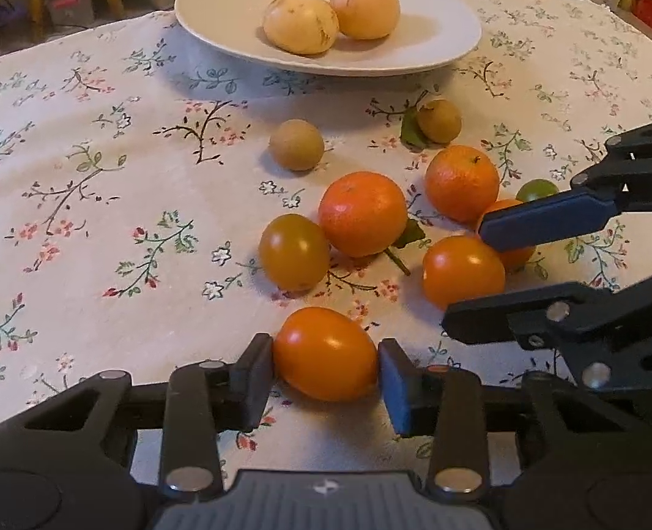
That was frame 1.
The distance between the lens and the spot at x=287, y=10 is 26 centimetres.
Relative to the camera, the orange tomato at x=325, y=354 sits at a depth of 15 centimetres.
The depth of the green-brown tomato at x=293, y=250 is 18 centimetres.
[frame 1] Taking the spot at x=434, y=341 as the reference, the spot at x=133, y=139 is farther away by 5 centimetres.
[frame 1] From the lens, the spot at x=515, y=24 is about 37 centimetres away.
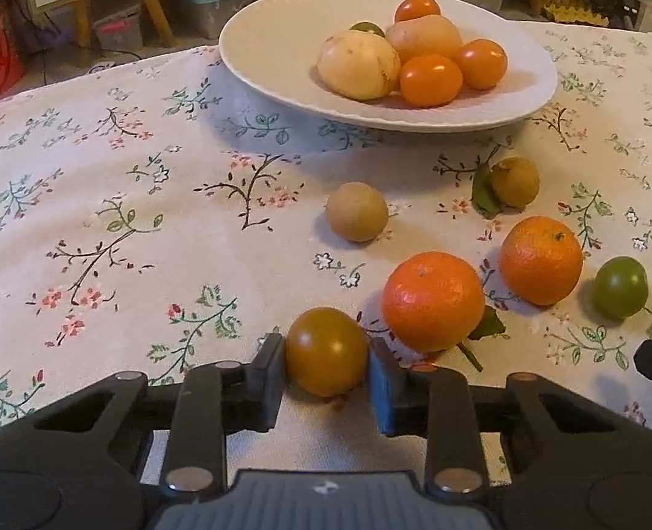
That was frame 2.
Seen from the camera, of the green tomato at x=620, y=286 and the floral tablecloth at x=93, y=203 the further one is the floral tablecloth.
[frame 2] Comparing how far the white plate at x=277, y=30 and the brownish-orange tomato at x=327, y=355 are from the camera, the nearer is the brownish-orange tomato.
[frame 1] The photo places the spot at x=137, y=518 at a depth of 5 centimetres.
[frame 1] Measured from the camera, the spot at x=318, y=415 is 16 centimetres away.
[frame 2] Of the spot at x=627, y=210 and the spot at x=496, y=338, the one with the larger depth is the spot at x=627, y=210.
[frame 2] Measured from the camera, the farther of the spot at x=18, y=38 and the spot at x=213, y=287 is the spot at x=18, y=38.
